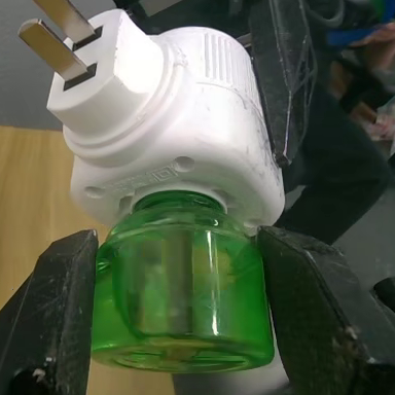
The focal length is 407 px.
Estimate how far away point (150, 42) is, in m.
0.096
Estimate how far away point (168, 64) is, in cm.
9.5
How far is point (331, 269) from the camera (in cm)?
7.3
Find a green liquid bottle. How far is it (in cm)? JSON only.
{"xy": [181, 311], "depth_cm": 8.3}
